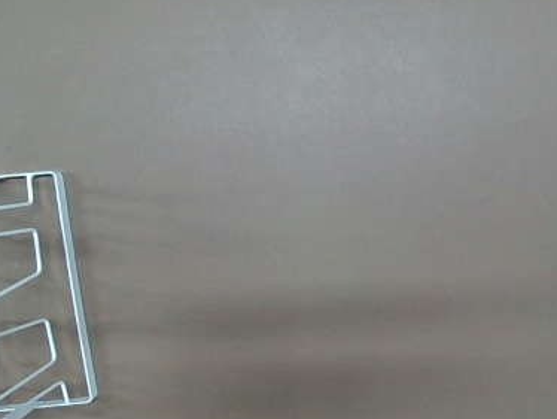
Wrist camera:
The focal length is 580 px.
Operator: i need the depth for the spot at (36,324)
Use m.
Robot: Depth: 0.585 m.
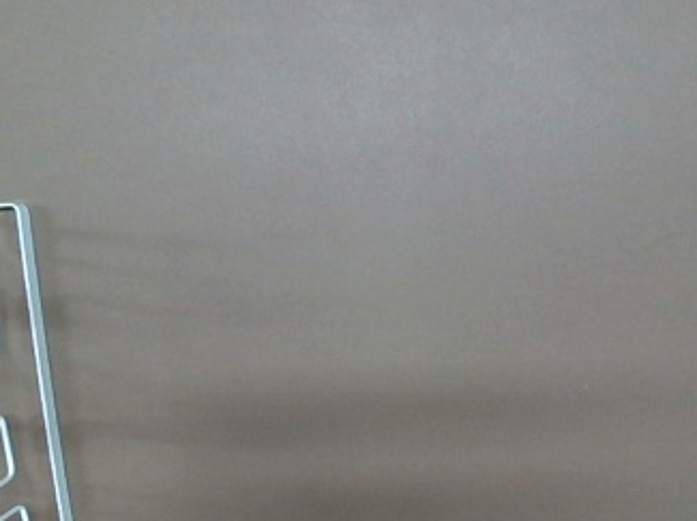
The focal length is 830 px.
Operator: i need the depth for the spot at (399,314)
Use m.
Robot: Depth: 0.552 m.
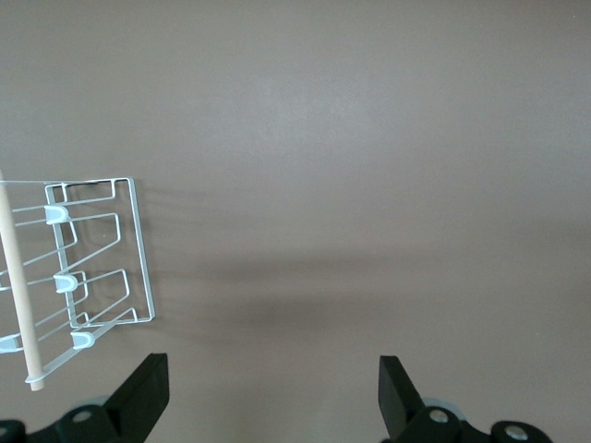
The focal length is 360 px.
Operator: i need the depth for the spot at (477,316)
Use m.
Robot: Depth: 0.569 m.
